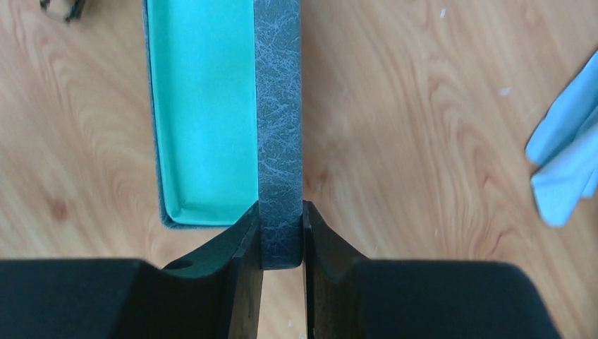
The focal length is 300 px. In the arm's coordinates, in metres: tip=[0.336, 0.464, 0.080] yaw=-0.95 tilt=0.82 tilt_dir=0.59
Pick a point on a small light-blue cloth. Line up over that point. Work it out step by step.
Small light-blue cloth: at (561, 150)
Going straight down, the gripper lands at: (284, 207)
Offset right in the image ≈ 0.181 m
Offset up in the image ≈ 0.029 m
Image right, in the arm's axes = (cos(yaw), sin(yaw)) = (cos(-0.95), sin(-0.95)) = (0.582, -0.813)
Image up, in the arm's axes = (-sin(yaw), cos(yaw)) = (0.813, 0.582)
Move = offset right × image right + offset up × image up = 0.181 × (0.582, -0.813) + 0.029 × (0.813, 0.582) = (0.129, -0.130) m
Target = tip + move = (0.336, 0.464) + (0.129, -0.130) = (0.465, 0.334) m
Distance to move = √(0.129² + (-0.130)²) = 0.183 m
Lined up to begin with (within 0.02 m)? 0.183 ≥ 0.02, so no
